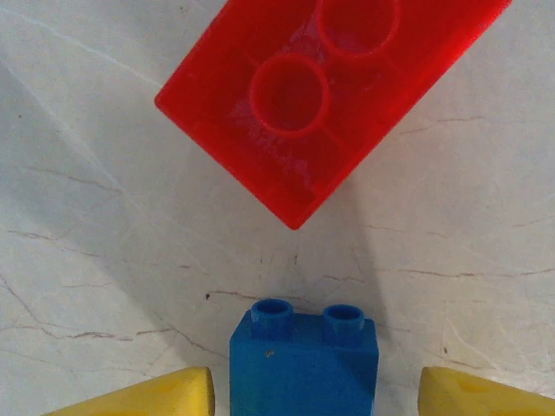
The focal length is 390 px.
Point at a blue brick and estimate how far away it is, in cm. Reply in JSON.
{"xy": [304, 399], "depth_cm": 8.4}
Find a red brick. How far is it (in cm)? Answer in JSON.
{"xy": [319, 100], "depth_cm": 6.2}
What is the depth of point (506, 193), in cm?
8.5
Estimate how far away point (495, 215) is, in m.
0.086
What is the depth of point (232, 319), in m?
0.098
